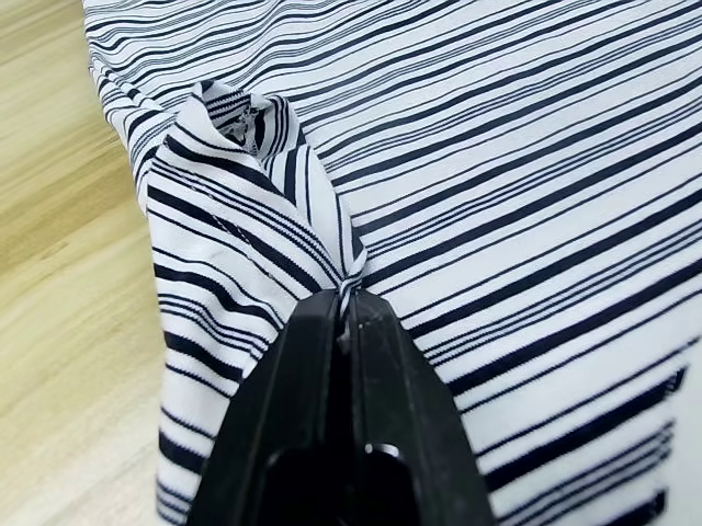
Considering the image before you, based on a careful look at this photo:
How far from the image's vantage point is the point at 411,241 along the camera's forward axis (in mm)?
105

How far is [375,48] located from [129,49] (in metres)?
0.127

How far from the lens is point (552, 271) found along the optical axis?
3.73 inches

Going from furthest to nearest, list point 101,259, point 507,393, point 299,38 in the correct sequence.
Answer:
point 299,38, point 101,259, point 507,393

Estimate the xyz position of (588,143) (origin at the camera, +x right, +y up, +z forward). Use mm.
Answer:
(83, 49, 117)

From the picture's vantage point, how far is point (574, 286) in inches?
3.62

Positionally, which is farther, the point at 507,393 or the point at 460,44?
the point at 460,44

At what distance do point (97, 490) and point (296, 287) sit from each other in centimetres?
7.1

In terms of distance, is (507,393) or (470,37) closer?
(507,393)

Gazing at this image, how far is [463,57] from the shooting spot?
0.477 feet

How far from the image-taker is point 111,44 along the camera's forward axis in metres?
0.173

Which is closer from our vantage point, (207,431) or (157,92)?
(207,431)

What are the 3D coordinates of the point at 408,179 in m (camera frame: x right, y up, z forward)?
(0.019, 0.036, 0.116)

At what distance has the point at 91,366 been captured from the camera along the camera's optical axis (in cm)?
9.7

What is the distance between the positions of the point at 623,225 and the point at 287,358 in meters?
0.105

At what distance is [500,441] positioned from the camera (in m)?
0.076

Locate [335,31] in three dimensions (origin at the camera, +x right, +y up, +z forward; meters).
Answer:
(-0.009, 0.122, 0.162)

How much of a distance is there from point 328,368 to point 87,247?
112 millimetres

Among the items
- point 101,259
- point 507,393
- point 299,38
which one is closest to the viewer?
point 507,393

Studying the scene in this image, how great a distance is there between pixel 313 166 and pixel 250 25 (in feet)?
0.377

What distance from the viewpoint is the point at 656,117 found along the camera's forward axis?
120mm

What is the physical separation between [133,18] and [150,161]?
0.140m

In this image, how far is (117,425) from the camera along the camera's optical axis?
0.088 metres
